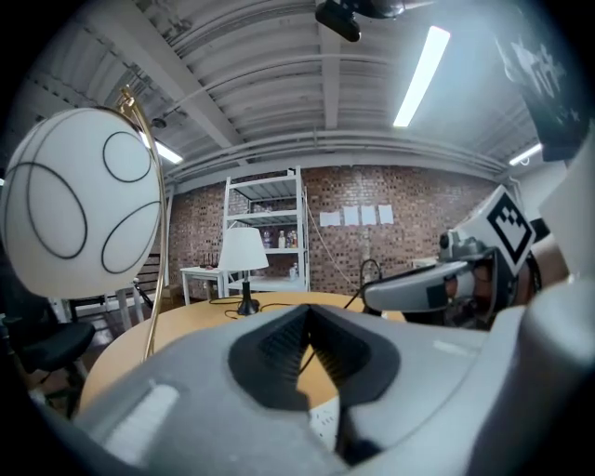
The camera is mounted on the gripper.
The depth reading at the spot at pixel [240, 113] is 1.4 m.
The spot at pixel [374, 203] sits 1.8 m from the camera.
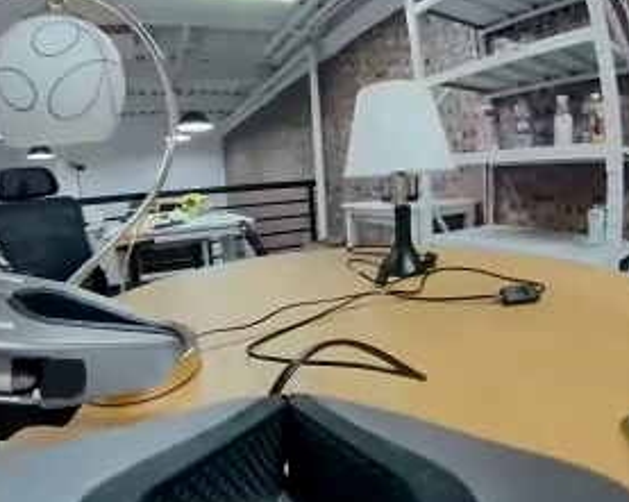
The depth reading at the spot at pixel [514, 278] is 0.5 m.
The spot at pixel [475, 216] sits 1.9 m from the camera.
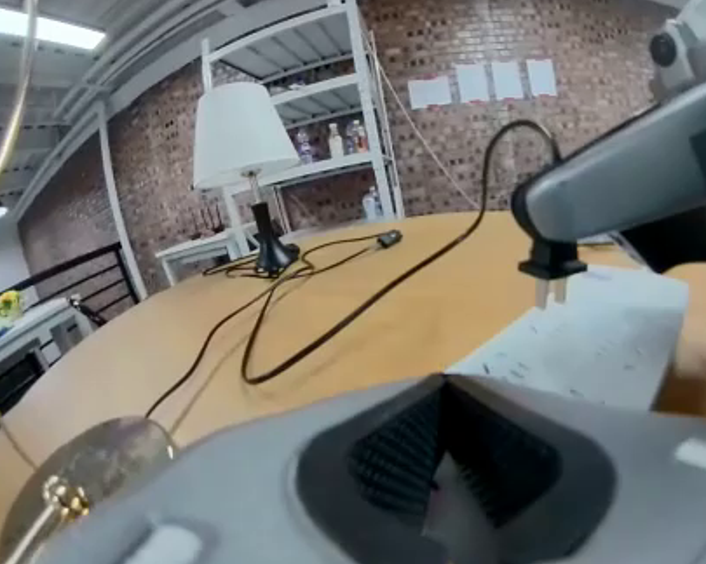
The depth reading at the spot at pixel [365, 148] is 1.3 m.
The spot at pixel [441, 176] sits 1.6 m from the camera.
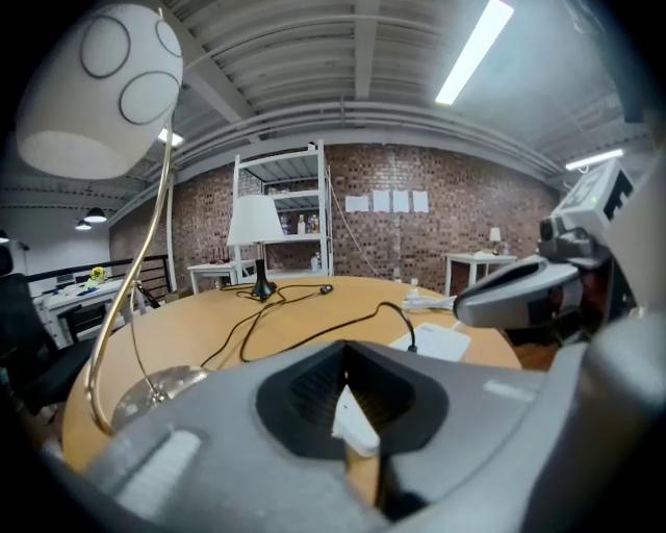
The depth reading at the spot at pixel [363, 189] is 1.8 m.
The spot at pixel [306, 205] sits 1.7 m from the camera.
